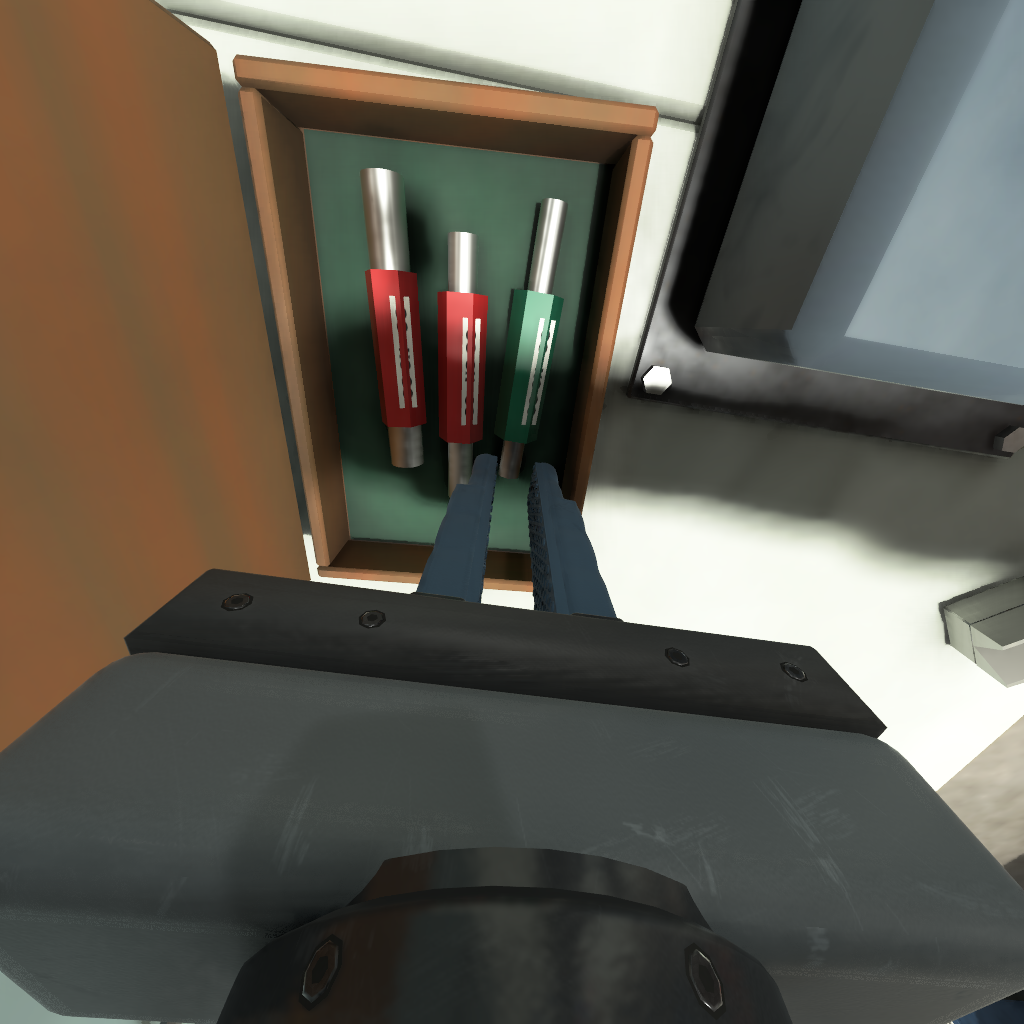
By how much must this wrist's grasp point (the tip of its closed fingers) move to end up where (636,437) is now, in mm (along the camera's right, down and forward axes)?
(75, -28, 24)

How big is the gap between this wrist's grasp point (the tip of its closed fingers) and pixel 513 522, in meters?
0.048

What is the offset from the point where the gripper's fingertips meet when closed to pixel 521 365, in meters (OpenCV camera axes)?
(0.004, -0.054, -0.021)

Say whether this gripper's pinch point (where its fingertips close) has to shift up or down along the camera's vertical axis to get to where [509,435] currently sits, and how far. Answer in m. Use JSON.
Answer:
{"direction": "up", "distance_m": 0.023}

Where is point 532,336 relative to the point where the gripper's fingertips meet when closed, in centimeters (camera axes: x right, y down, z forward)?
(0.9, -6.5, -2.7)

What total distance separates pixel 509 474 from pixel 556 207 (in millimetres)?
123

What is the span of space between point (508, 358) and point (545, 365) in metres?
0.019

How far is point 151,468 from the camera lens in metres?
0.127

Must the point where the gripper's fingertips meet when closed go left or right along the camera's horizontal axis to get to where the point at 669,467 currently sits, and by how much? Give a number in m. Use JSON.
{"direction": "right", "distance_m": 0.099}

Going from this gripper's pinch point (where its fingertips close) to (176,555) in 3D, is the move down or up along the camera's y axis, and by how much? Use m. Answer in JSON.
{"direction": "down", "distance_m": 0.034}

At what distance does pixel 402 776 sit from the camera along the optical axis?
0.155 ft

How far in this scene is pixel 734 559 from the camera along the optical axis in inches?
10.68

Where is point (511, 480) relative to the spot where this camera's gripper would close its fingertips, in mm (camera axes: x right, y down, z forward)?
(-1, -2, 28)

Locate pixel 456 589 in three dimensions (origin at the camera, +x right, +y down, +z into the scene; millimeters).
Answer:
(-14, 20, 98)

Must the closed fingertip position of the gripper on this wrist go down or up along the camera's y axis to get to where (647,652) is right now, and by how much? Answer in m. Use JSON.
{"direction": "down", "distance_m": 0.045}

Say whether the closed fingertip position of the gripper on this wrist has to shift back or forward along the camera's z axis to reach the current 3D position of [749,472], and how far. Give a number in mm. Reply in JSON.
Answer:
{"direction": "forward", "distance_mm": 34}

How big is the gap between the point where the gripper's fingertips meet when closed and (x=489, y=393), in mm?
50

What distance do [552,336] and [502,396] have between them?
0.038 m

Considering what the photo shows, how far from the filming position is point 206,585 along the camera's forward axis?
0.071 metres

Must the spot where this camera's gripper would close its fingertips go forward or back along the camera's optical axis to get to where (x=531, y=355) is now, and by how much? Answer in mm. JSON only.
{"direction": "back", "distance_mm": 23}
